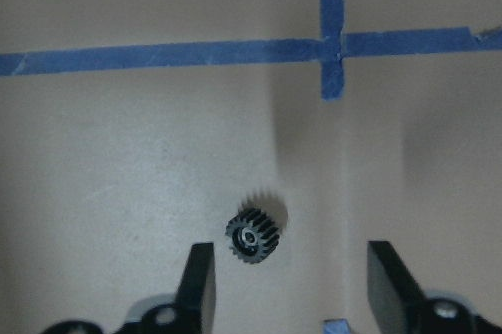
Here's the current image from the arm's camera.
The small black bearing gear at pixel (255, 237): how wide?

approximately 2.3 cm

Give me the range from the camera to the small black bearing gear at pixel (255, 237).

approximately 20.2 cm

